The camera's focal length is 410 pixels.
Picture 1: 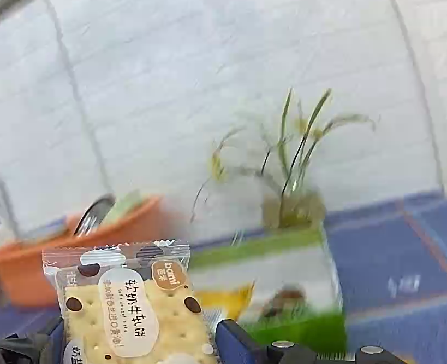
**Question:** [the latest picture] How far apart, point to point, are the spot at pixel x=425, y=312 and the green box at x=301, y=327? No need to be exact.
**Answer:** 6 inches

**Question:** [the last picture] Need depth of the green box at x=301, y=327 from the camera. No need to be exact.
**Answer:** 11 inches

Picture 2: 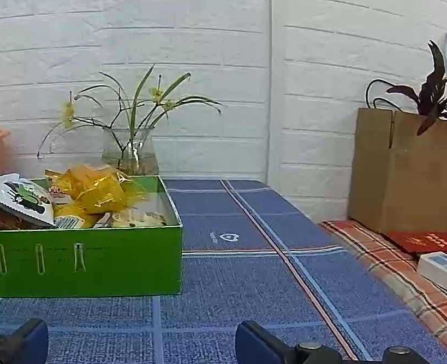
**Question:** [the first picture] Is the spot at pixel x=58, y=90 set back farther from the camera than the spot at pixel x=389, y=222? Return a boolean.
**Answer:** true

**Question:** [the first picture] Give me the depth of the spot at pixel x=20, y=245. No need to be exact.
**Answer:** 28 inches

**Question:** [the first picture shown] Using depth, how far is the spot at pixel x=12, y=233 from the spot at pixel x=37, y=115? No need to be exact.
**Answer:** 12 inches

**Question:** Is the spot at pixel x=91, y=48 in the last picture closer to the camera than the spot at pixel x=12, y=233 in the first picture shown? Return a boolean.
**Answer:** true

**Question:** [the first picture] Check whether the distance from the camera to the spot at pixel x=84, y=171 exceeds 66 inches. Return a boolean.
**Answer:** false

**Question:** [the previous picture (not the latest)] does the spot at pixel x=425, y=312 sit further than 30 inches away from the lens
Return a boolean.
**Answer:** false

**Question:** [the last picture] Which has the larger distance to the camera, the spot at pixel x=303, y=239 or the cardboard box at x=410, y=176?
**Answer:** the cardboard box at x=410, y=176

